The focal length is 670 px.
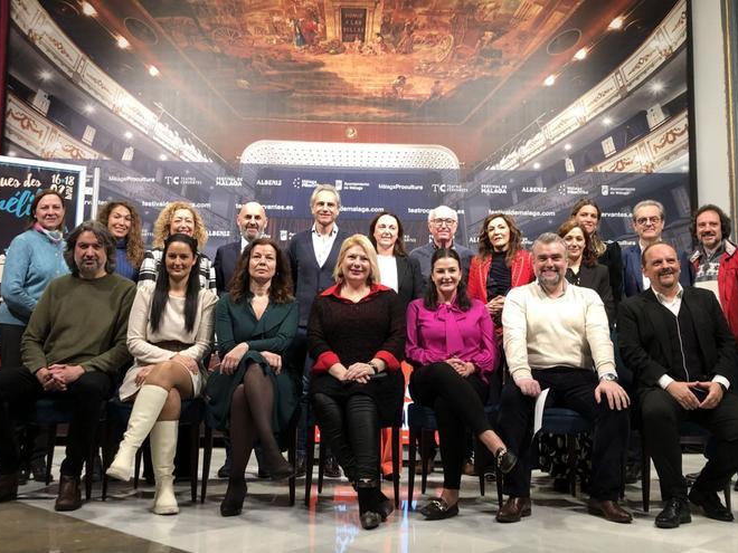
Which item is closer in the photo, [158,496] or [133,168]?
[158,496]

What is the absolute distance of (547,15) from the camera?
5.65m

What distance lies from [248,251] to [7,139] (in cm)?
325

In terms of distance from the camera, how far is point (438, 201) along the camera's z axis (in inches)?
222

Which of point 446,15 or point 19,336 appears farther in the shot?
point 446,15

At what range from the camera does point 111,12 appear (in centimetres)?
558

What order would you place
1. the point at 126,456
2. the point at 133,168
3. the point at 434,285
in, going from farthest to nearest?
the point at 133,168 > the point at 434,285 > the point at 126,456

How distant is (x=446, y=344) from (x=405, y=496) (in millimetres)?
766

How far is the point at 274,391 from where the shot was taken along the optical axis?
9.62ft

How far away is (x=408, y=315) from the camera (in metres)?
3.17

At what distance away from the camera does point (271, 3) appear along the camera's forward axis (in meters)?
5.63

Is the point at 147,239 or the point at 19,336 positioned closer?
the point at 19,336

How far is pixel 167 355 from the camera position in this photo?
3040mm

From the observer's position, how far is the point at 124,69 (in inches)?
220

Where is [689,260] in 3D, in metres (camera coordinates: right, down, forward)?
(1.83, -0.09, 3.77)

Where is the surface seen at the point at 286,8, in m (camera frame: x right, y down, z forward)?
(-0.69, -2.26, 5.64)

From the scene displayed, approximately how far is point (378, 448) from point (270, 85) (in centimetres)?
384

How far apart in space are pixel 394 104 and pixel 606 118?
5.92 ft

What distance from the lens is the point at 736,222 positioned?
15.5ft

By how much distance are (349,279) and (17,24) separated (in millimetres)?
4055

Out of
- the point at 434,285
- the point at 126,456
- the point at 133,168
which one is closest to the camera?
the point at 126,456

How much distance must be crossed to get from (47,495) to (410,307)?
1899 millimetres

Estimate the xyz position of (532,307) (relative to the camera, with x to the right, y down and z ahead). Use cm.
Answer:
(75, 14, 302)
